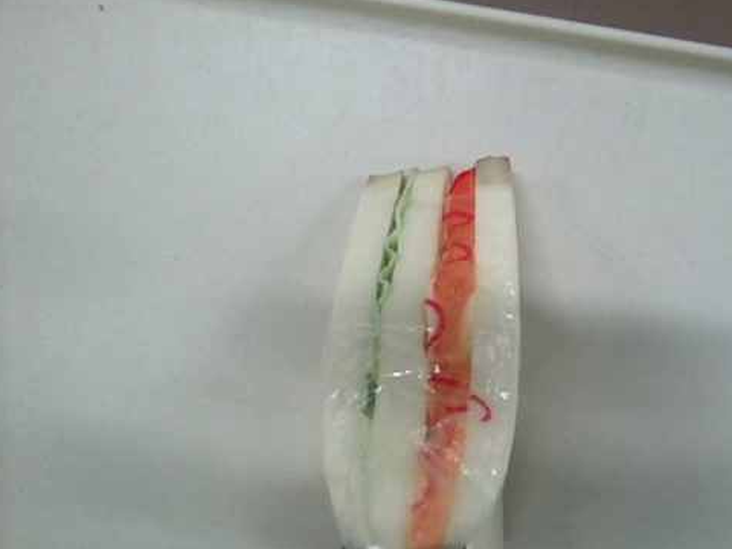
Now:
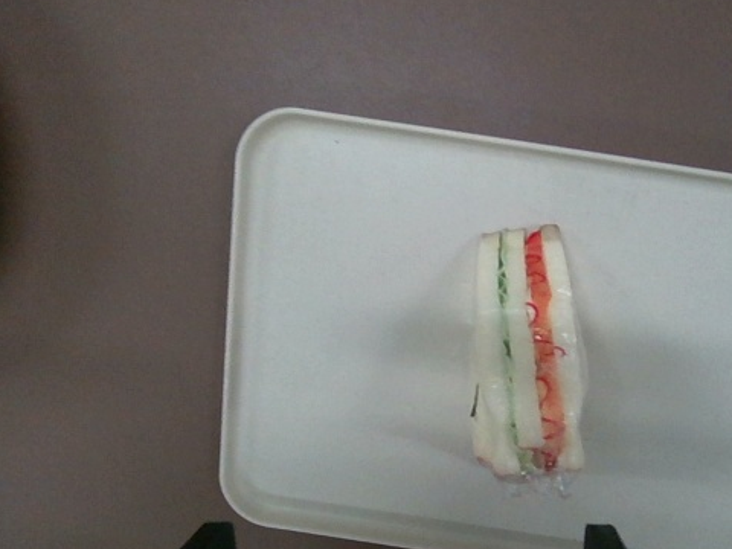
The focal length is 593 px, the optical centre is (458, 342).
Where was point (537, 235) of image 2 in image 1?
[469, 177]
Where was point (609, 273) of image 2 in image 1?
[597, 248]
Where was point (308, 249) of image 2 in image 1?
[67, 208]
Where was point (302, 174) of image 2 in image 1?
[43, 69]
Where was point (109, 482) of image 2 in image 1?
out of view
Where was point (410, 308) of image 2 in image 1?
[254, 312]
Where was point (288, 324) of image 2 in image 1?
[44, 340]
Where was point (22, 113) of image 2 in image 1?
out of view
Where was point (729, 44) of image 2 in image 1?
out of view
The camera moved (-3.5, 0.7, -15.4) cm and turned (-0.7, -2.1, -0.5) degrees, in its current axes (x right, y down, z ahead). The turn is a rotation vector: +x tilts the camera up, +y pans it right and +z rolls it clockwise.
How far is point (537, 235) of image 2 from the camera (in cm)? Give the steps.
In image 1: (469, 177)
Lens distortion: small
Without the rotation = (469, 177) rotated by (0.7, 2.1, 0.5) degrees = (492, 169)
Shift in y = 169 − 235 = -66 px
Pixels from centre = 169 − 342 = -173 px
Depth = (focal length × move down − pixels from centre × move ahead) / shift = (593 × 0.7 − (-173) × (-15.4)) / (-66) = (415.1 − 2664.2) / (-66) = -2249.1 / (-66) = 34.1 cm
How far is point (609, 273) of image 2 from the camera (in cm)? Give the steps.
In image 1: (597, 248)
Lens distortion: small
Without the rotation = (597, 248) rotated by (0.7, 2.1, 0.5) degrees = (621, 241)
Shift in y = 241 − 273 = -32 px
Pixels from centre = 241 − 342 = -101 px
Depth = (focal length × move down − pixels from centre × move ahead) / shift = (593 × 0.7 − (-101) × (-15.4)) / (-32) = (415.1 − 1555.4) / (-32) = -1140.3 / (-32) = 35.6 cm
